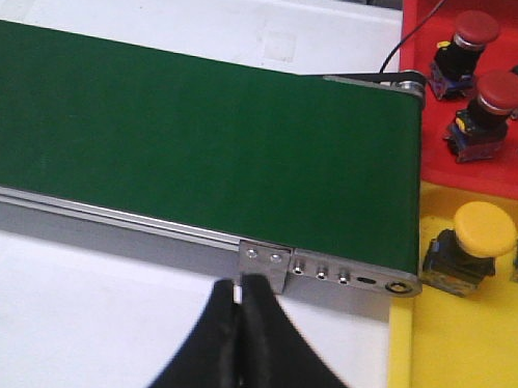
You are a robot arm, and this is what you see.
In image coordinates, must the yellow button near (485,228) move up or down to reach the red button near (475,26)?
up
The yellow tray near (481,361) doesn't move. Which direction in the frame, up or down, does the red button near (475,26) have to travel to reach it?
down
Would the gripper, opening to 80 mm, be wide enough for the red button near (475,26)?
yes
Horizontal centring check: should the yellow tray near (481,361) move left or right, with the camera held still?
left
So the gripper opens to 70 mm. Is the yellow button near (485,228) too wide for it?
no
